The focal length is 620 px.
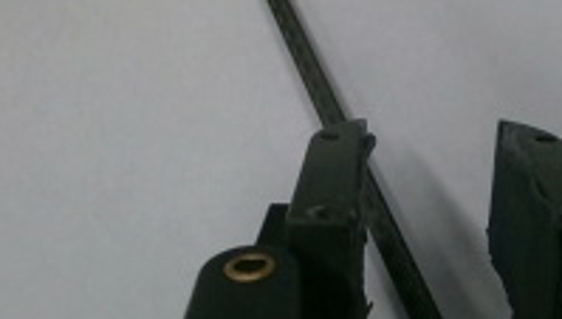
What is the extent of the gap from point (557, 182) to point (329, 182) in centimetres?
2.8

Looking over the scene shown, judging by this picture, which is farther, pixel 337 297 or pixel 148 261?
pixel 148 261

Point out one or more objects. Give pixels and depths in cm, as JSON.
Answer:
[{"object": "thin black chopstick", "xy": [281, 9], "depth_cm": 14.4}]

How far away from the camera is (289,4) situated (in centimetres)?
14.4

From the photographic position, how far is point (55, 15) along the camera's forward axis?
157 mm

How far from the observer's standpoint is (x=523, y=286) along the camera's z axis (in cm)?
7.6

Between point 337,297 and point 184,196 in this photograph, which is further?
point 184,196

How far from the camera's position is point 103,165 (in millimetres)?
137

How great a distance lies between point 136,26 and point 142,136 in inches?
1.17

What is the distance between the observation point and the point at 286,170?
12.8 centimetres

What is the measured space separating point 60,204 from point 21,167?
0.54 inches

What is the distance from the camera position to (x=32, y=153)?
142 mm

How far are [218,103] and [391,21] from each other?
0.141 ft

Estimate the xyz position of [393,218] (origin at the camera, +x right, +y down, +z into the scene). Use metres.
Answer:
(0.022, 0.012, 0.119)

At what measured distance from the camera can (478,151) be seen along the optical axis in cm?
12.1

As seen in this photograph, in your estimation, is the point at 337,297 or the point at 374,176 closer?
the point at 337,297

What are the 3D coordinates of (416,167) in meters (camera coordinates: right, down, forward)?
(0.028, 0.002, 0.122)

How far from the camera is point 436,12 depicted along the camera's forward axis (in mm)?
136
